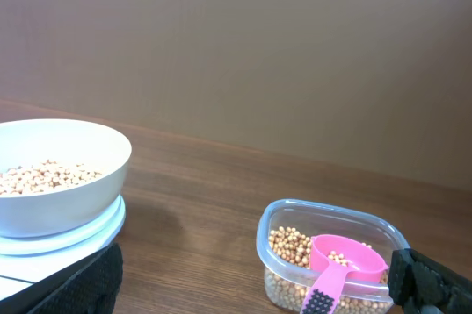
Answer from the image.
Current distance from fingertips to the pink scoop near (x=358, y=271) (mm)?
Straight-line range from the fingertips to the pink scoop near (x=358, y=271): 193 mm.
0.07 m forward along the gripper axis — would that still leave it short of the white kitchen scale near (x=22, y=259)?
Yes.
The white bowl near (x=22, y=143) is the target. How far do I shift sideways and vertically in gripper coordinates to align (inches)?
The alignment correction needed for the white bowl near (x=22, y=143) in the gripper frame is 11.3 in to the left and 2.1 in down.
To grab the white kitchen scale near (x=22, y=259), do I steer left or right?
Measured against the claw, the white kitchen scale near (x=22, y=259) lies left.
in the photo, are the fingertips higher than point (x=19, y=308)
Yes.
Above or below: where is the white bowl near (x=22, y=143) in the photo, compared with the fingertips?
In the photo, the white bowl near (x=22, y=143) is above the fingertips.
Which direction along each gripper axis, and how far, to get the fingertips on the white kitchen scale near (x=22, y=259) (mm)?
Using the gripper's own axes, the move from the fingertips to the white kitchen scale near (x=22, y=259) is 221 mm to the left, 123 mm down and 125 mm forward.
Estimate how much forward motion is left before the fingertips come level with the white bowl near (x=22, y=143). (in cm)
The approach-axis offset between the TCP and the white bowl near (x=22, y=143) is 23.9 cm.
